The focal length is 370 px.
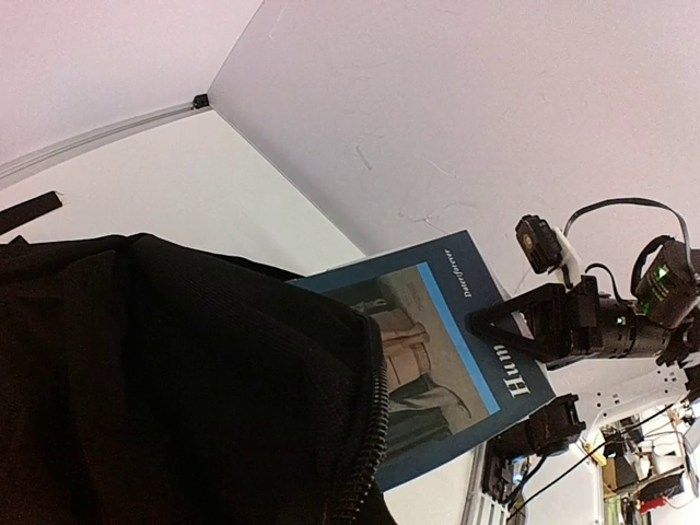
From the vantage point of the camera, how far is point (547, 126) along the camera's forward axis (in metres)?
0.458

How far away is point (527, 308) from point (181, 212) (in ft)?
1.314

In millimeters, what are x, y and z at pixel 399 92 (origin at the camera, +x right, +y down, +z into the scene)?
(88, -243, 515)

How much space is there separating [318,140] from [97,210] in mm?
364

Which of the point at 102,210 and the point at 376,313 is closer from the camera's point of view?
the point at 376,313

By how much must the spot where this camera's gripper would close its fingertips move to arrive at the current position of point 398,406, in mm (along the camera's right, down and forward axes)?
(41, 55, 155)

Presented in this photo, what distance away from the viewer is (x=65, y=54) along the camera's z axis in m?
0.284

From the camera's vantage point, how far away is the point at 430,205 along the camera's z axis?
22.97 inches

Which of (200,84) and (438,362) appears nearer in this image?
(438,362)

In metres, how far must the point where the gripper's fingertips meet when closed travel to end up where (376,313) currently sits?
0.197

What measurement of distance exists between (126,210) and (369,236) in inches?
15.65

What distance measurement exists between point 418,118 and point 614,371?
613 mm

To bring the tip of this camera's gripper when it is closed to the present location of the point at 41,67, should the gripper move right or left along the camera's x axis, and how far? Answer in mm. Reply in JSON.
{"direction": "left", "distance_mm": 316}

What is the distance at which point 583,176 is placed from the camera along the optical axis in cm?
46.9

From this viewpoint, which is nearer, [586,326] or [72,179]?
[586,326]

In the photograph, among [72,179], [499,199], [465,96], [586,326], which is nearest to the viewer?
[586,326]

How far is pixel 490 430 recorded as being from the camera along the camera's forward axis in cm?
24.2

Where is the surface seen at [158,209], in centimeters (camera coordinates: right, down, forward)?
(-22.2, -5.6, 41.3)

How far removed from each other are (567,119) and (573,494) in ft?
2.542

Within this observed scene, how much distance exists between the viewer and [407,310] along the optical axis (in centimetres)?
29.2

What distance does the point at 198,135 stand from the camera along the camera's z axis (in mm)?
539

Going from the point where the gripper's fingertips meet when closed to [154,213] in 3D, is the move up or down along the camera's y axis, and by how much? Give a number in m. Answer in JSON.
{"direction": "up", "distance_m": 0.102}

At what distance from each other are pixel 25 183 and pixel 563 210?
0.724 m

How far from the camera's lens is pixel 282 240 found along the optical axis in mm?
525

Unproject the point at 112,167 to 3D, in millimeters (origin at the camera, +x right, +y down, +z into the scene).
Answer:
(-287, -110, 398)

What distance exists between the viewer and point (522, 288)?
1.934ft

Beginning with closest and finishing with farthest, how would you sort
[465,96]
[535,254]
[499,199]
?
[535,254], [465,96], [499,199]
